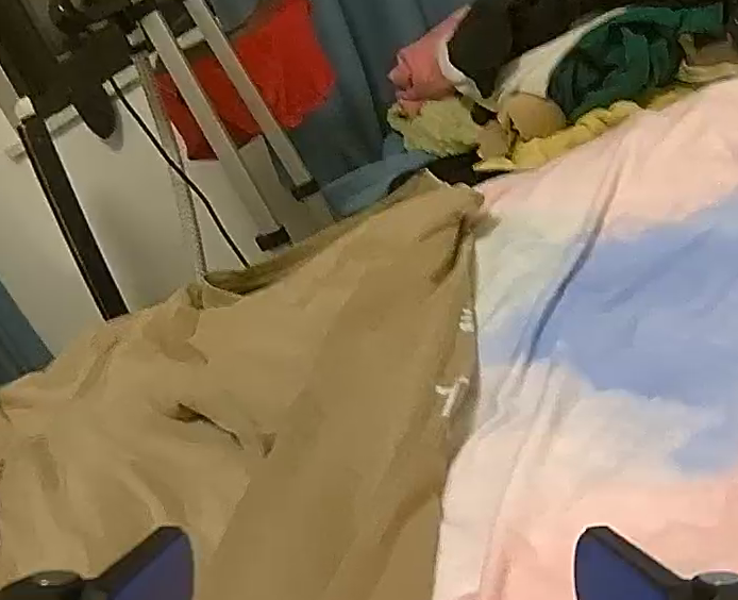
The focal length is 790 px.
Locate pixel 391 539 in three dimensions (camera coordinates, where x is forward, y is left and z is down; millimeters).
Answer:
(369, -11, 115)

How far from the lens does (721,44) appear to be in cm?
112.1

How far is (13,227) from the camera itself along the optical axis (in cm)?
194.4

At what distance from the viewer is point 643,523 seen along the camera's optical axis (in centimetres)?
31.4

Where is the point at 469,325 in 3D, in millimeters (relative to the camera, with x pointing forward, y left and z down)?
(497, -63, 15)

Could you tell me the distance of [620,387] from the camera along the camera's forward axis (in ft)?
1.290

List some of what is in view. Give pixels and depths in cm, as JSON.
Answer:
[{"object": "exercise machine", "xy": [147, 45], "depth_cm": 120.2}]

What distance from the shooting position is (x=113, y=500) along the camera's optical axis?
1.621ft

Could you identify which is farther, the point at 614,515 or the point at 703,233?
the point at 703,233

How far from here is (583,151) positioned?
25.48 inches

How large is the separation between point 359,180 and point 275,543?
3.610 ft

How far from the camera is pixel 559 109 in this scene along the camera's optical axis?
119.2 centimetres

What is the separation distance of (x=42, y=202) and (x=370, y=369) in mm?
1679

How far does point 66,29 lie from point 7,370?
1281 mm

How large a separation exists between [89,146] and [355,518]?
163.3 cm

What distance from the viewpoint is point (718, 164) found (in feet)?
1.698

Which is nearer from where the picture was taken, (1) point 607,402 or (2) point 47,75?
(1) point 607,402

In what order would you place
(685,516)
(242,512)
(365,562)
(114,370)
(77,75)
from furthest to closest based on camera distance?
1. (77,75)
2. (114,370)
3. (242,512)
4. (365,562)
5. (685,516)
